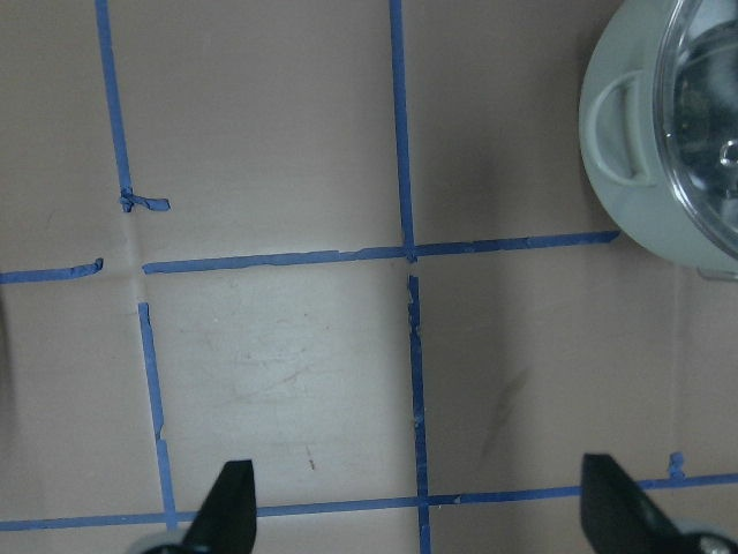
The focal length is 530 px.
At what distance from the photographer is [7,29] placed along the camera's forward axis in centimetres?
43.7

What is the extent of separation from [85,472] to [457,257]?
0.400 meters

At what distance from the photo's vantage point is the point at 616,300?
1.568 feet

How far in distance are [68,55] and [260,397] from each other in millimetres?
333

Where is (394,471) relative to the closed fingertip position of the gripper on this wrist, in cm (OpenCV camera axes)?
(0.8, 12.5, 34.1)

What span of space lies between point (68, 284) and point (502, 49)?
426 millimetres

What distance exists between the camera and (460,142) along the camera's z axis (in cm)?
45.5

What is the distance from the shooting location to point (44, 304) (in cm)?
47.4

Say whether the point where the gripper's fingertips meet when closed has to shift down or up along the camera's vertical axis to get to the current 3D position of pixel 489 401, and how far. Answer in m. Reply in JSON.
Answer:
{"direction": "down", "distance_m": 0.057}

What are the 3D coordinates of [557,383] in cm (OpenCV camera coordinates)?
(16.8, 9.9, 49.0)

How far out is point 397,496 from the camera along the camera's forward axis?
506mm

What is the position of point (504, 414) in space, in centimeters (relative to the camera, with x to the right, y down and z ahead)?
(12.1, 12.9, 49.4)

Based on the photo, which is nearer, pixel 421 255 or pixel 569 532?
pixel 421 255

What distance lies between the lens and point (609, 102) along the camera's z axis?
0.345 meters

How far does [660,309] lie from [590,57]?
0.752ft

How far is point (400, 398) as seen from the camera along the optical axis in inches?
19.33

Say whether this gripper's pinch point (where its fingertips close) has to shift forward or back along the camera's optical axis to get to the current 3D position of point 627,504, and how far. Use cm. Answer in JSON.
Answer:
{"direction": "back", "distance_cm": 4.2}

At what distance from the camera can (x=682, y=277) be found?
1.558ft

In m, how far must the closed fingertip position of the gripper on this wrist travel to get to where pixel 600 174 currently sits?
0.318

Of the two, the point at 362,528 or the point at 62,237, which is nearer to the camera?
the point at 62,237

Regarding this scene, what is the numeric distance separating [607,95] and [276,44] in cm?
26.2

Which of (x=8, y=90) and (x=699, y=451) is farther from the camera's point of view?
(x=699, y=451)

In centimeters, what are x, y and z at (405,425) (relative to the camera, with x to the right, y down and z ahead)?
(2.9, 13.8, 49.5)

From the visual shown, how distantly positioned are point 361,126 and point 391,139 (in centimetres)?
2.7

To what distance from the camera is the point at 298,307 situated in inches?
18.77
